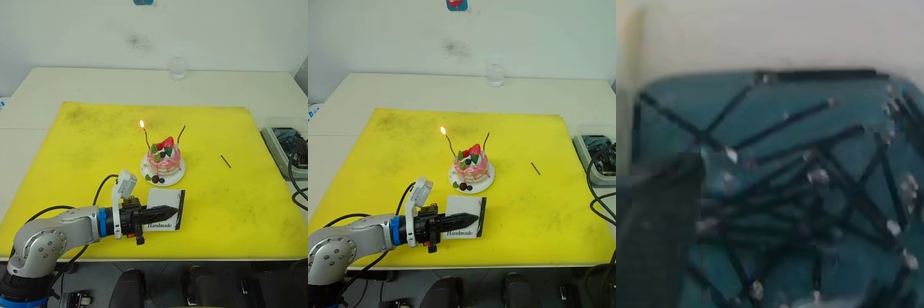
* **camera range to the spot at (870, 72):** 255 mm.
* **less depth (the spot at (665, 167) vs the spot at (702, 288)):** The spot at (665, 167).
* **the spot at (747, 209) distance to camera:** 206 mm.
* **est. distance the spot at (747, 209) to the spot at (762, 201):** 6 mm.
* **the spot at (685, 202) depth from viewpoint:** 94 mm.
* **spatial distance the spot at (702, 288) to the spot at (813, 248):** 39 mm.
